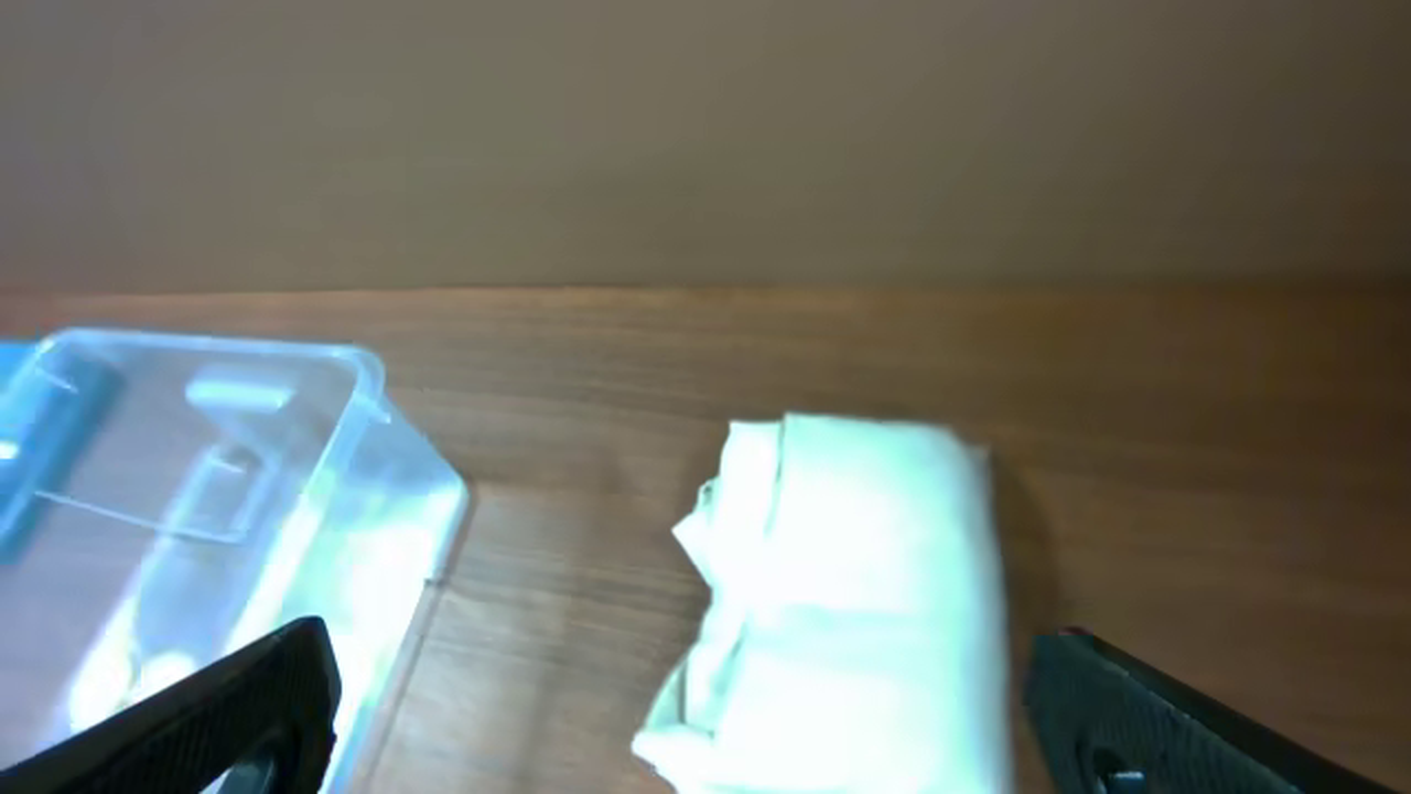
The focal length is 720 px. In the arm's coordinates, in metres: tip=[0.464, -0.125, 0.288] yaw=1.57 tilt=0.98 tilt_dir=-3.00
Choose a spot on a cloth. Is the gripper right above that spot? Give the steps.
Cloth: pixel (834, 693)
Spot straight below the gripper: (816, 766)
Gap right in the picture ≈ 0.009 m
Gap up in the picture ≈ 0.027 m
Picture right, in the arm's axes = (cos(yaw), sin(yaw)) = (cos(1.57), sin(1.57)) = (0.001, 1.000)
Picture up, in the arm's axes = (-sin(yaw), cos(yaw)) = (-1.000, 0.001)
Move = gap right * picture right + gap up * picture up = 0.009 * (0.001, 1.000) + 0.027 * (-1.000, 0.001) = (-0.027, 0.009) m
Goal = tip + move = (0.464, -0.125) + (-0.027, 0.009) = (0.437, -0.116) m
Distance to move = sqrt((-0.027)^2 + 0.009^2) = 0.028 m
Lined up (within 0.02 m)? 0.028 >= 0.02, so no
